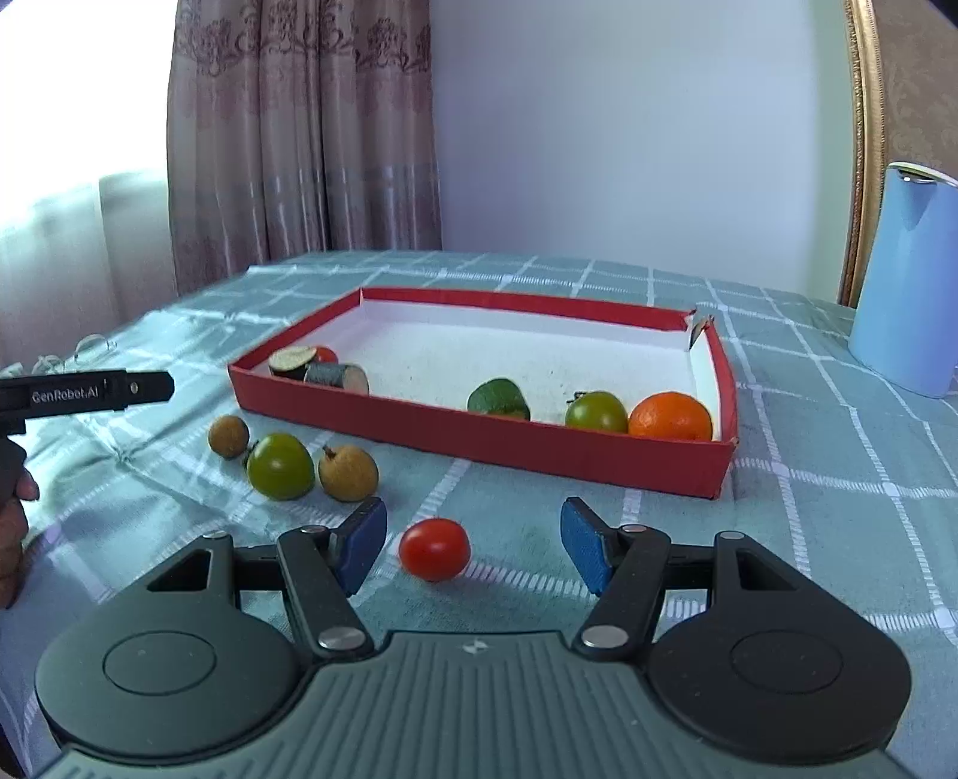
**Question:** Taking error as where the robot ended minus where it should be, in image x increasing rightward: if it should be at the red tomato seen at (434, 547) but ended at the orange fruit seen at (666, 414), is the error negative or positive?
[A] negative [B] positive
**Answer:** [B]

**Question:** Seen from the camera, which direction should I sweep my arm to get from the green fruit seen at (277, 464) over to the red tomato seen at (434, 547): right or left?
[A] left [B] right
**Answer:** [B]

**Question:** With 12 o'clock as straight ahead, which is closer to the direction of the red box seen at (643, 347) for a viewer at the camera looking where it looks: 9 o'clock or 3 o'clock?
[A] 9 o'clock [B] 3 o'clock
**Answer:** [B]

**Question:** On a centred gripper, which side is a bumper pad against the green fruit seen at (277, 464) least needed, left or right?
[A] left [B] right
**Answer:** [B]

